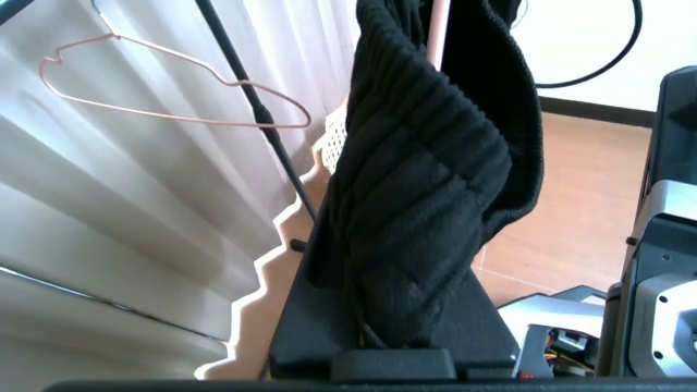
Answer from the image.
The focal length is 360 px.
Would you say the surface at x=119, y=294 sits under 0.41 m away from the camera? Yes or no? No
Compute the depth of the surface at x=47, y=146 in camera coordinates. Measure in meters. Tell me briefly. In camera coordinates, the surface at x=47, y=146 has a depth of 0.635 m.
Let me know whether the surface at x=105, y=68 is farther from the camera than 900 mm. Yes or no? No
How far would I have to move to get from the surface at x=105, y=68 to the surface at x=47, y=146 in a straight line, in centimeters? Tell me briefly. The distance separating the surface at x=105, y=68 and the surface at x=47, y=146 is roughly 18.8 cm.
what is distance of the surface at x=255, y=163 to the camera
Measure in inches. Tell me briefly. The surface at x=255, y=163 appears at a camera distance of 51.0 in.
